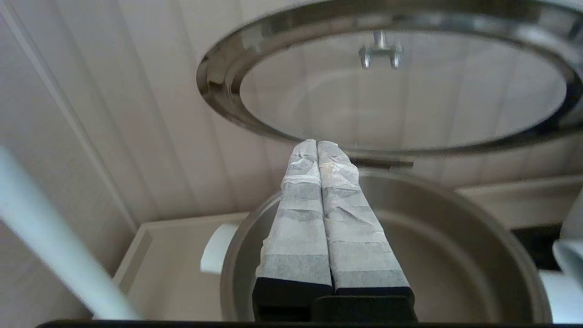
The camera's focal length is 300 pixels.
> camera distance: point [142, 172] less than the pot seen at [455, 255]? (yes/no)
No
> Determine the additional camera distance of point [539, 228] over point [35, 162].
77 millimeters
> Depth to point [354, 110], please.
477 millimeters
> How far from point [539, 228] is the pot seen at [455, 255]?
183 millimeters
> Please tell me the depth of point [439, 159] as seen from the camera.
524 millimeters
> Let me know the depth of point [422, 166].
528 millimeters
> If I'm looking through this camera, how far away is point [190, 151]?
486 millimeters
